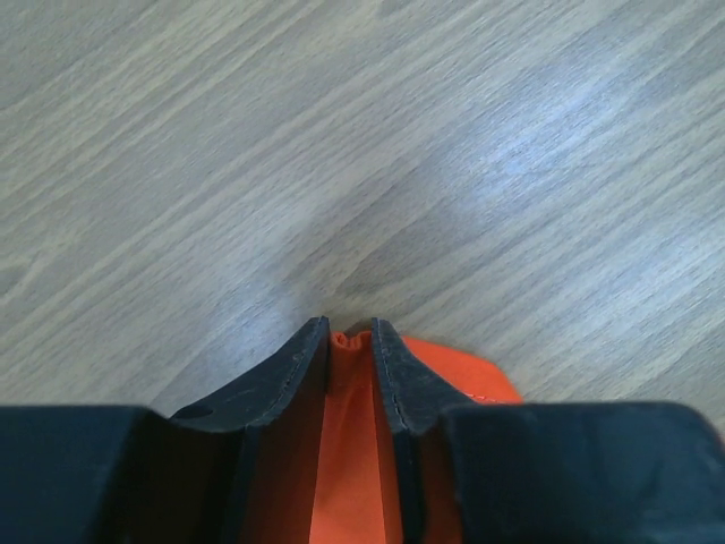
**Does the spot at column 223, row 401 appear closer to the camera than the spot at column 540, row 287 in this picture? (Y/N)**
Y

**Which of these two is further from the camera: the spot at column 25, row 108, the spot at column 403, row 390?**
the spot at column 25, row 108

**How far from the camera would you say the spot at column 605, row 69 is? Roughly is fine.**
15 cm

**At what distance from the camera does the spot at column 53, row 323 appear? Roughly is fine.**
15 cm

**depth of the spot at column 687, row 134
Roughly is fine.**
15 cm

